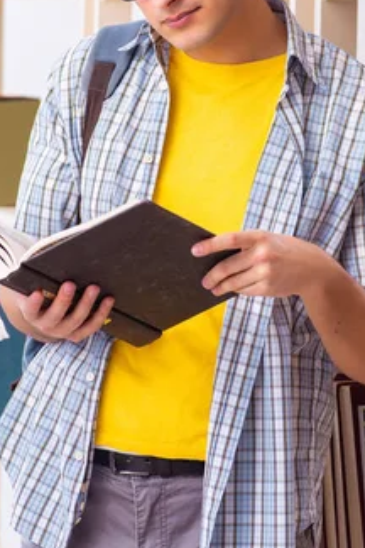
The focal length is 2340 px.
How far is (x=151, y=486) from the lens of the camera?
2.64m

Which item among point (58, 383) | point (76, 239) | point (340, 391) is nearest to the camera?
point (76, 239)

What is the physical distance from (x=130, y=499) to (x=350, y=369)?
291mm

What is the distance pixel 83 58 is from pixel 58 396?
42 cm

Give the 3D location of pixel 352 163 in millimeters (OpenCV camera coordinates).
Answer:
(193, -126, 2651)

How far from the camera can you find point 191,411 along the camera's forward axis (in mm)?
2647

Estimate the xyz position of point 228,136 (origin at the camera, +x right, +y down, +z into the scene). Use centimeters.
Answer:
(5, -16, 270)

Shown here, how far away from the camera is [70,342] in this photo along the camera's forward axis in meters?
2.78

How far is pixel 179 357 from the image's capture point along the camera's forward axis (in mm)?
2669

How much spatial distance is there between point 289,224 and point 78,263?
1.00ft

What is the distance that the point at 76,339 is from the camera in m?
2.60

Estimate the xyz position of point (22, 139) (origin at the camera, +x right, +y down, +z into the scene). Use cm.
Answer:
(-32, -27, 463)

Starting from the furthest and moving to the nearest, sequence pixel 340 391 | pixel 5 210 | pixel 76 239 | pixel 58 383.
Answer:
pixel 5 210 → pixel 340 391 → pixel 58 383 → pixel 76 239

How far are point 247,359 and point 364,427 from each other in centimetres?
68

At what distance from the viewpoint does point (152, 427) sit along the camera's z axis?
265cm

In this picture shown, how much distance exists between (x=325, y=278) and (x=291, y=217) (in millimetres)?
183

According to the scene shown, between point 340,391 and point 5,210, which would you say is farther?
point 5,210

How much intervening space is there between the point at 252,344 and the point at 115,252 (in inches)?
12.4

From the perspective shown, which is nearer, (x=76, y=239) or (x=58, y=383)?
(x=76, y=239)

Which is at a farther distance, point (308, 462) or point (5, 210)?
point (5, 210)

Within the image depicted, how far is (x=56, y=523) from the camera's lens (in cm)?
271

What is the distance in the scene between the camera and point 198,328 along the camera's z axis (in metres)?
2.68

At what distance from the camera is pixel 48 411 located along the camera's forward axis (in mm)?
2781
